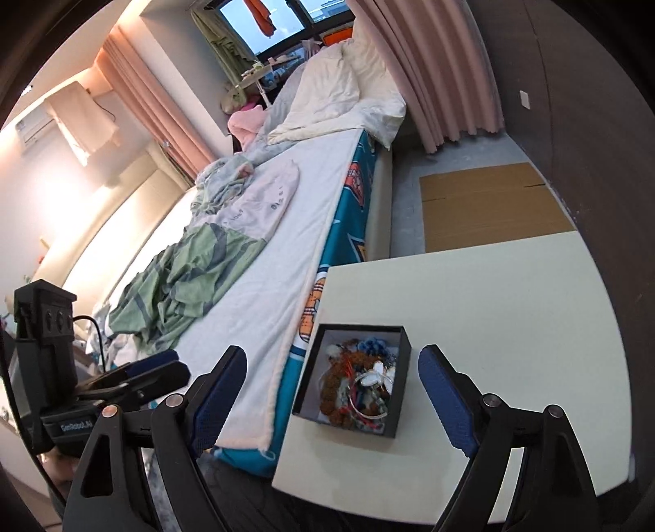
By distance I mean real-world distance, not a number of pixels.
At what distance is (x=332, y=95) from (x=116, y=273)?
80.79 inches

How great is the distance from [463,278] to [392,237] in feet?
2.652

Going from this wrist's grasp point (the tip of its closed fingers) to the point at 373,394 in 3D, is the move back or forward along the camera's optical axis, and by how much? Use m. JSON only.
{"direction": "forward", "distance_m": 0.124}

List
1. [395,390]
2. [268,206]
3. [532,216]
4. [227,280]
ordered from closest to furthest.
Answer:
1. [395,390]
2. [227,280]
3. [268,206]
4. [532,216]

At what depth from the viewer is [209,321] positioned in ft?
1.693

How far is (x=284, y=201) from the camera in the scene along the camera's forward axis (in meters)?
0.691

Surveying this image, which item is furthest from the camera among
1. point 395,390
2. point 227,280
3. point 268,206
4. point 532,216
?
point 532,216

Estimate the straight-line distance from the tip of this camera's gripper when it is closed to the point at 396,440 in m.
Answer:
0.185

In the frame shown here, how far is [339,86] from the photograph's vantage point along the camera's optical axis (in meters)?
1.164

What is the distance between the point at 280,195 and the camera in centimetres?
74.6

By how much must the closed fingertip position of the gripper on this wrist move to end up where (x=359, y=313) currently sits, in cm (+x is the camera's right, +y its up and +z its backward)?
(4.0, -1.0, -23.4)

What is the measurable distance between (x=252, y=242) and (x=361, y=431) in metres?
0.529

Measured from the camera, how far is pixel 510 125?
104.8 centimetres

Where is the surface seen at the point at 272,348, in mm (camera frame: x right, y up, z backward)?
(-94, -108, -388)

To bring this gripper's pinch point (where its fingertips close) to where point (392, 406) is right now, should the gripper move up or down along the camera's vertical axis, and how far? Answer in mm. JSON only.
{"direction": "down", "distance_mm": 82}

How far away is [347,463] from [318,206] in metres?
0.551

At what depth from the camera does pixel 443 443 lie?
0.205 metres

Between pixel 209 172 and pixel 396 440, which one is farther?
pixel 209 172

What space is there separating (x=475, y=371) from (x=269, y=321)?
0.333 meters

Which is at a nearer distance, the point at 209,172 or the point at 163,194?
the point at 209,172

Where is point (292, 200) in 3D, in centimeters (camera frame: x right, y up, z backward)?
(-11.0, 23.5, -70.4)

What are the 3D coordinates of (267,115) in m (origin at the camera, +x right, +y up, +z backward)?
(-0.457, 1.192, -1.484)

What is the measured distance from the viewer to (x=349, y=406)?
0.841 feet

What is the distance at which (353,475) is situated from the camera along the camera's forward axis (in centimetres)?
22.0

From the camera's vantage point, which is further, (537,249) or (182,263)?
(182,263)

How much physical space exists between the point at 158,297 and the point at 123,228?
170.7 centimetres

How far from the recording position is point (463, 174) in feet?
3.728
